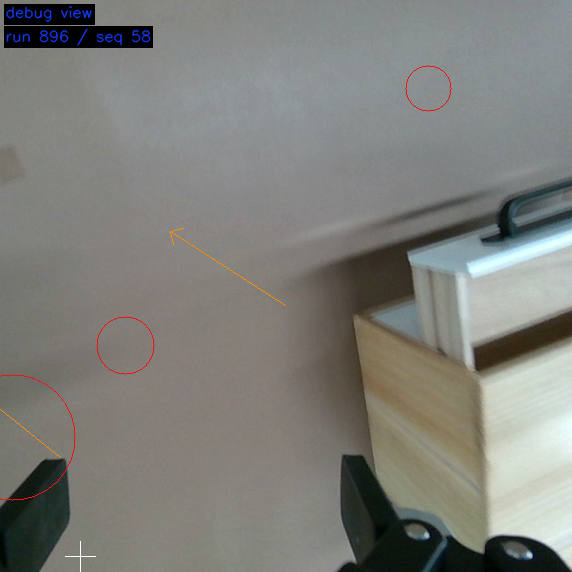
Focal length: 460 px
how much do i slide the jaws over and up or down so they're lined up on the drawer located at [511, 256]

right 23.5cm; up 7.2cm

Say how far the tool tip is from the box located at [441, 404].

about 35.0cm

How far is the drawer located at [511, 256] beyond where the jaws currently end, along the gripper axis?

about 21.7cm

